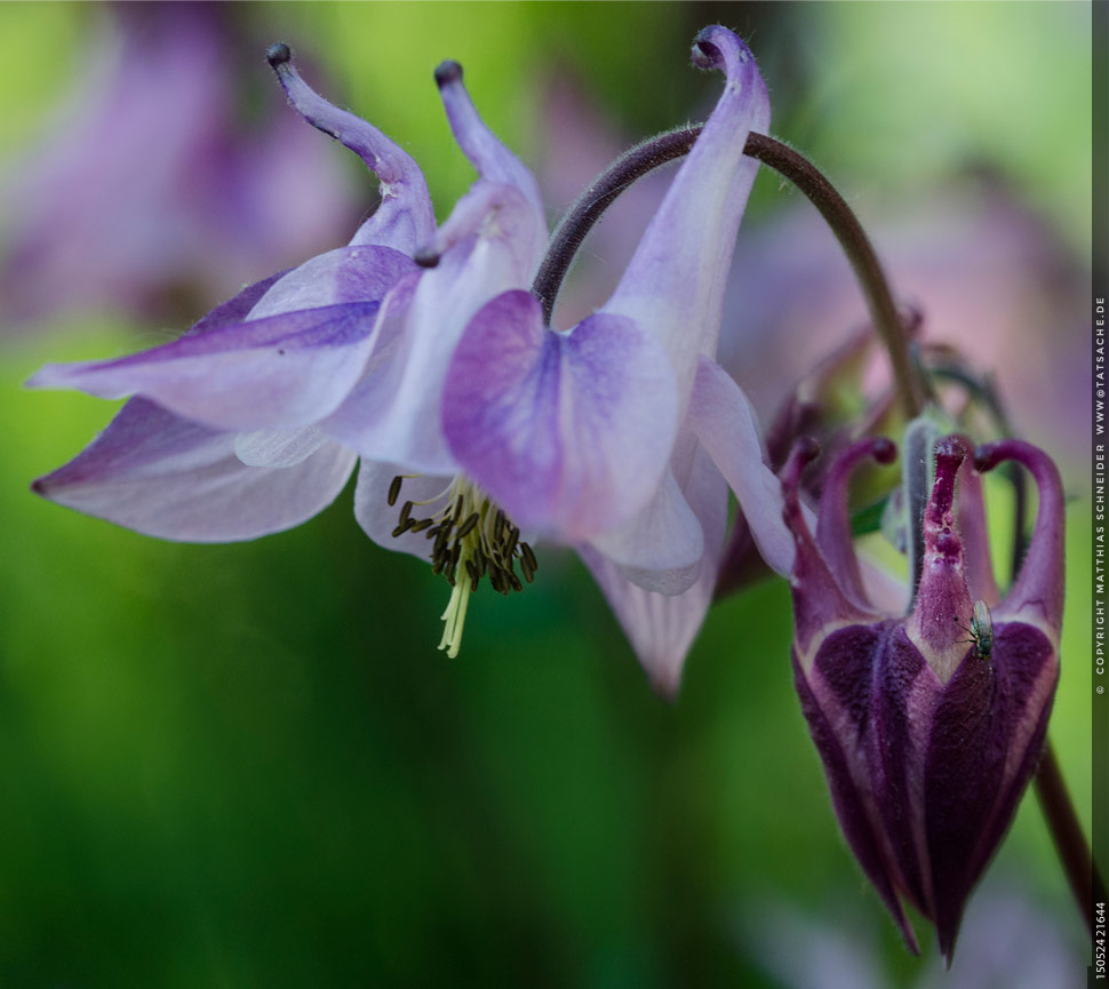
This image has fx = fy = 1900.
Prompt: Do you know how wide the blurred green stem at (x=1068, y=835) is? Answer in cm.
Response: 0.2 centimeters.

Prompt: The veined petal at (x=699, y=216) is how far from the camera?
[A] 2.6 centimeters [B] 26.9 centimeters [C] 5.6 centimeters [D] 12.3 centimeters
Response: [D] 12.3 centimeters

